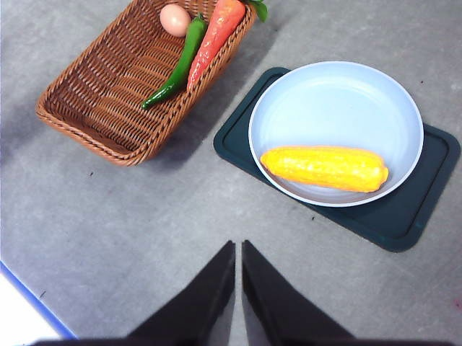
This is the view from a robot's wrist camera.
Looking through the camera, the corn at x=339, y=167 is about 34.5 centimetres away.
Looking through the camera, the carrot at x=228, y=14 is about 43.7 centimetres away.
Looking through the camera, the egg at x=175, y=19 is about 49.0 centimetres away.
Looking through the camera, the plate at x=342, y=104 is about 42.4 centimetres away.
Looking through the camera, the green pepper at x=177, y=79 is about 45.3 centimetres away.
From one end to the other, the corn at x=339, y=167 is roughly 13.7 centimetres.
